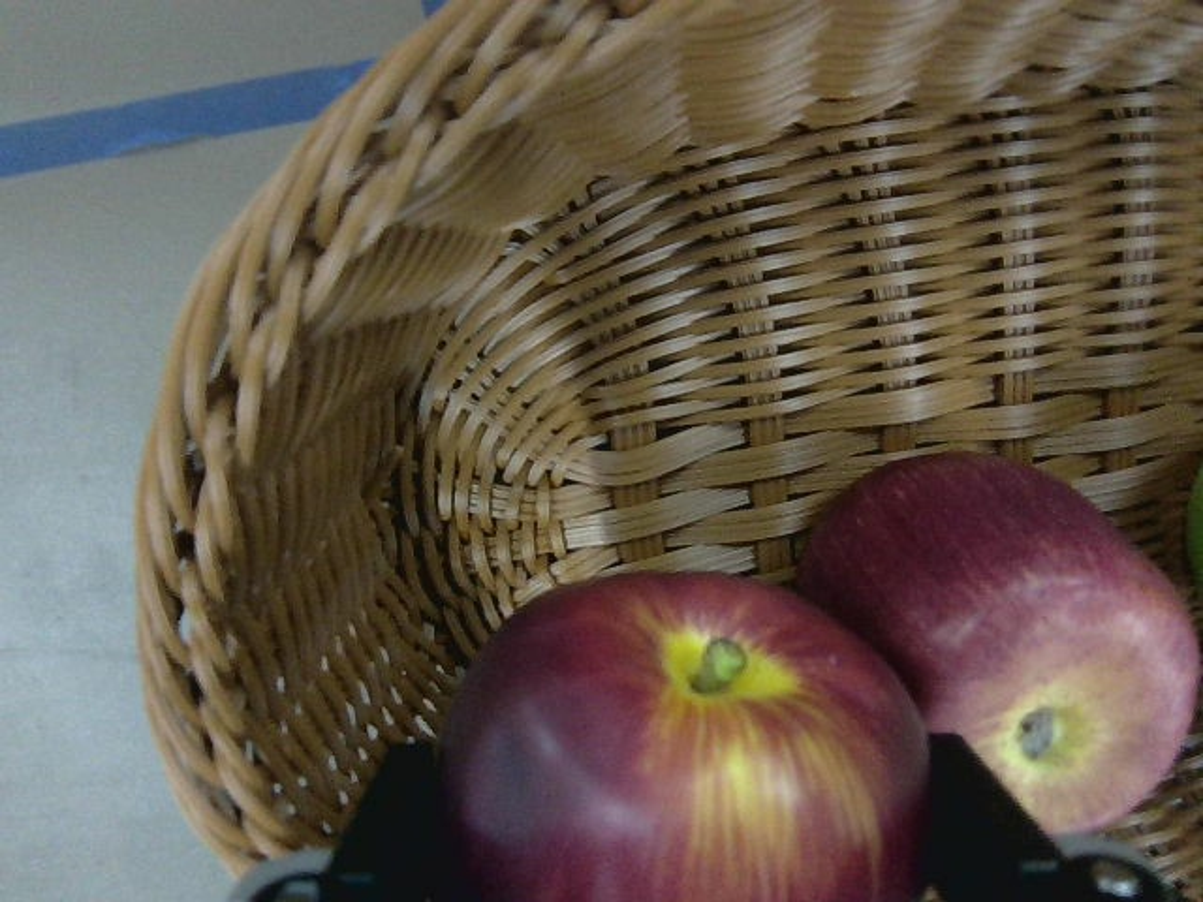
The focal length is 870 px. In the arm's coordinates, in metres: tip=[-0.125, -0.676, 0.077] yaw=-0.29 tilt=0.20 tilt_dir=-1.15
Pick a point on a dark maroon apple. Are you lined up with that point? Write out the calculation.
Dark maroon apple: at (687, 771)
Going straight down, the gripper lands at: (615, 606)
Error right in the picture: about -0.006 m (measured parallel to the ground, though from here the point appears right of the landing spot)
Error up in the picture: about 0.026 m (measured parallel to the ground, though from here the point appears below the landing spot)
Picture right, in the arm's axes = (cos(yaw), sin(yaw)) = (cos(-0.29), sin(-0.29)) = (0.958, -0.286)
Picture up, in the arm's axes = (-sin(yaw), cos(yaw)) = (0.286, 0.958)
Move = error right * picture right + error up * picture up = -0.006 * (0.958, -0.286) + 0.026 * (0.286, 0.958) = (0.002, 0.027) m
Target = tip + move = (-0.125, -0.676) + (0.002, 0.027) = (-0.123, -0.649) m
Length of the move = sqrt(0.002^2 + 0.027^2) = 0.027 m
Lined up (within 0.02 m)? 0.027 >= 0.02, so no
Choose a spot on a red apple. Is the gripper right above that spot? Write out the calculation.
Red apple: at (1015, 630)
Going straight down, the gripper lands at: (615, 606)
Error right in the picture: about 0.067 m
Error up in the picture: about 0.020 m (measured parallel to the ground, though from here the point appears below the landing spot)
Picture right, in the arm's axes = (cos(yaw), sin(yaw)) = (cos(-0.29), sin(-0.29)) = (0.958, -0.286)
Picture up, in the arm's axes = (-sin(yaw), cos(yaw)) = (0.286, 0.958)
Move = error right * picture right + error up * picture up = 0.067 * (0.958, -0.286) + 0.020 * (0.286, 0.958) = (0.070, 0.000) m
Target = tip + move = (-0.125, -0.676) + (0.070, 0.000) = (-0.055, -0.676) m
Length of the move = sqrt(0.070^2 + 0.000^2) = 0.070 m
Lined up (within 0.02 m)? 0.070 >= 0.02, so no
